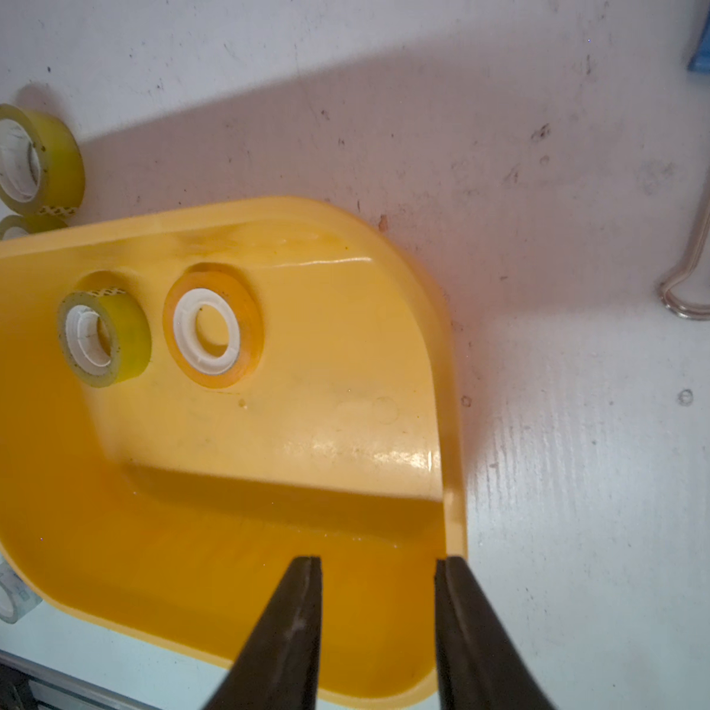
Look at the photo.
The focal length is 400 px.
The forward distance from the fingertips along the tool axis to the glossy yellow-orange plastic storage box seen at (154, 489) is 12.5 centimeters.
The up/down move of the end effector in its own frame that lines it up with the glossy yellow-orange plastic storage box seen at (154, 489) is 9.5 centimeters down.
